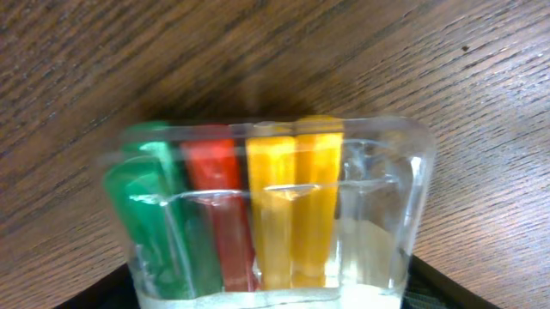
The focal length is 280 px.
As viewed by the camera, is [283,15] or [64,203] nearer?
[283,15]

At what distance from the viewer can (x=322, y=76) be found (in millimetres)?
69

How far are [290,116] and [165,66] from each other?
34 mm

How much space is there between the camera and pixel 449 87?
7.0 centimetres

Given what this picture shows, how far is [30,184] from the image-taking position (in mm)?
86

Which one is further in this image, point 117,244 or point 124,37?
point 117,244

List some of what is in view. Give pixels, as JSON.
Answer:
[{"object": "clear case", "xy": [267, 206]}]

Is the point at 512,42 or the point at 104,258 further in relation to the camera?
the point at 104,258

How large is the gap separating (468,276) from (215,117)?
0.356ft

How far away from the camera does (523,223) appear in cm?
9.1

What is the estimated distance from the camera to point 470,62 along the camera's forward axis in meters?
0.067

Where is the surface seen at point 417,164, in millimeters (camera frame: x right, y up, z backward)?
(40, -3, -79)

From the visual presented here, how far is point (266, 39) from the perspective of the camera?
0.065 metres

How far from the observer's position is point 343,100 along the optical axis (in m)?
0.072

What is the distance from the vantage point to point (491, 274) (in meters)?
0.102

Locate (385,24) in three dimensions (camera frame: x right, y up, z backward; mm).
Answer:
(25, 30, -64)

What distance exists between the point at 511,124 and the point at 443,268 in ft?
0.185
